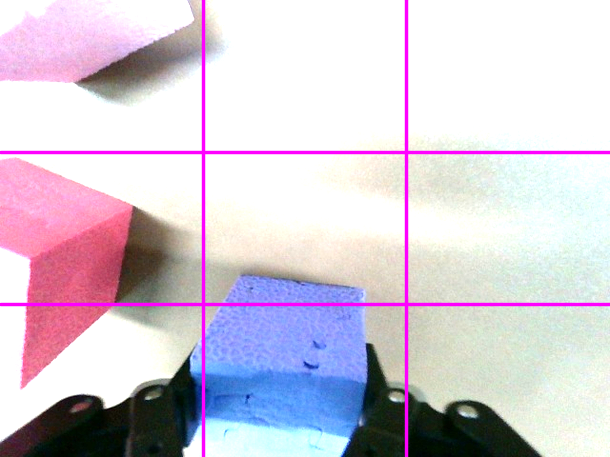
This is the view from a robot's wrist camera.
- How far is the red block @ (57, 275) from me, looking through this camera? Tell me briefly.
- 13.1 centimeters from the camera.
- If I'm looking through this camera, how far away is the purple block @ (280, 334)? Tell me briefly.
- 13.0 centimeters.
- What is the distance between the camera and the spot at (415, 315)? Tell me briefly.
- Maybe 17.3 centimeters.
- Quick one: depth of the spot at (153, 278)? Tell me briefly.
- Maybe 18.1 centimeters.
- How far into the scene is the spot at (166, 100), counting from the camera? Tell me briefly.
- Estimated at 15.0 centimeters.
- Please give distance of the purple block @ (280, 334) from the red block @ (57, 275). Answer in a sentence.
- They're about 8.2 centimeters apart.
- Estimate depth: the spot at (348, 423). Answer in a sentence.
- I'd estimate 11.6 centimeters.
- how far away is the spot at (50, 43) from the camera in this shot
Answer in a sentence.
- The camera is 10.7 centimeters from the spot at (50, 43).
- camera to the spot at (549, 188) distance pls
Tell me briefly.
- Close to 14.6 centimeters.
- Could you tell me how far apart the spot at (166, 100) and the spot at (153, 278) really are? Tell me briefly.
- ~8.5 centimeters
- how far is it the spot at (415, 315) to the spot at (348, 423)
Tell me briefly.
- About 7.1 centimeters.
